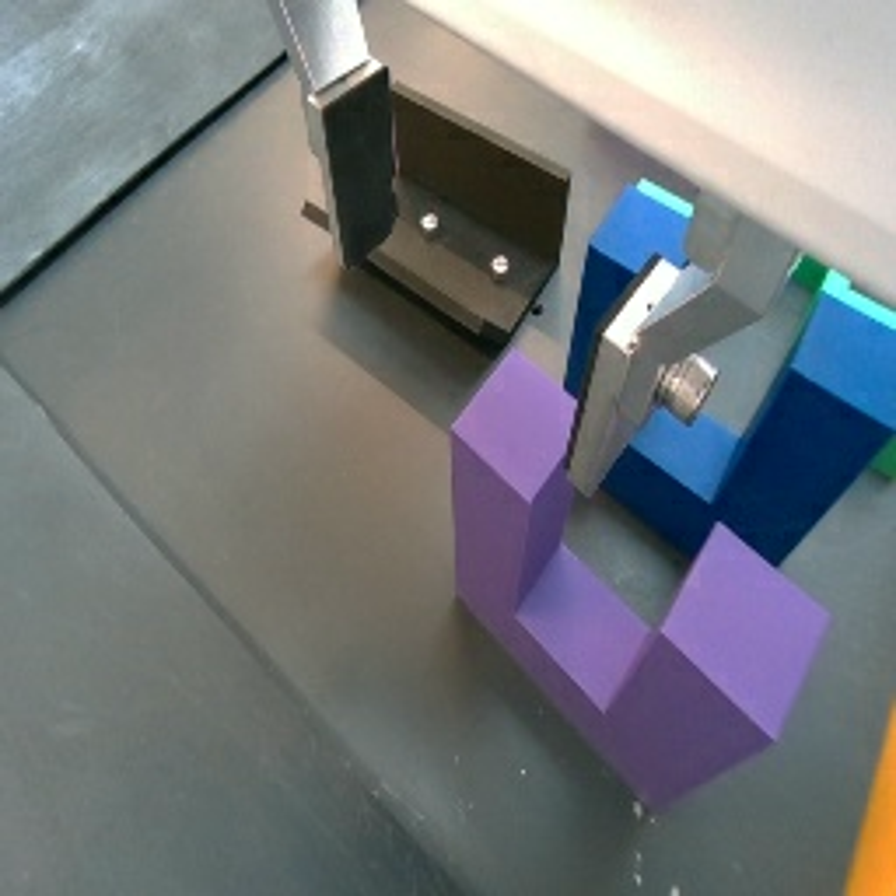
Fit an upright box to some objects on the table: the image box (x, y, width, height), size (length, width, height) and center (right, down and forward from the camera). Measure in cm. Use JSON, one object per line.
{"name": "purple U-shaped block", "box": [452, 350, 378, 458], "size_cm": [9.7, 3.2, 10.0], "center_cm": [4.8, 4.2, 18.8]}

